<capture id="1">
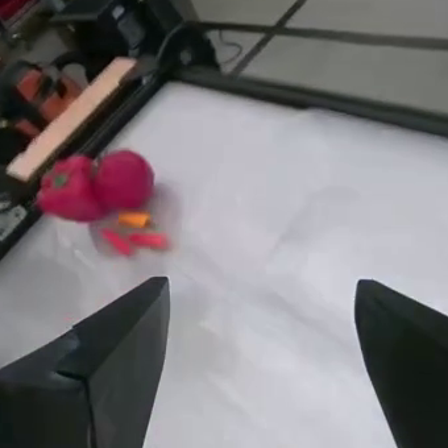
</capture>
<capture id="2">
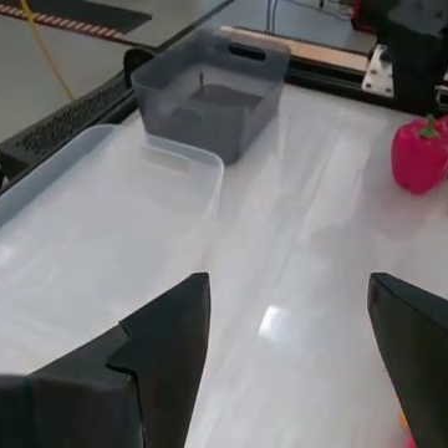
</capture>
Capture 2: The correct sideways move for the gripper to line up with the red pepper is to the right.
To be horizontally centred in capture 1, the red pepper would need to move right.
